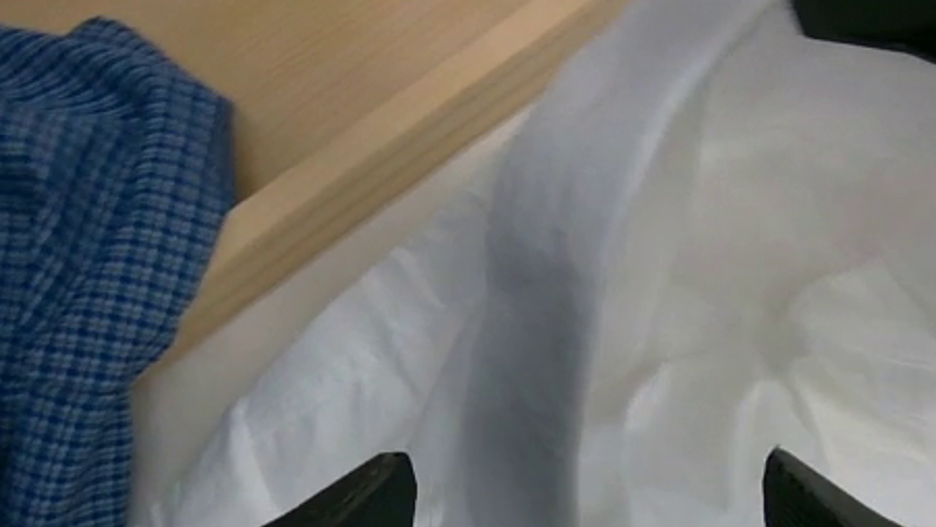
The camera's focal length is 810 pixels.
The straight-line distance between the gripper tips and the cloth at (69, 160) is 27.1 cm.
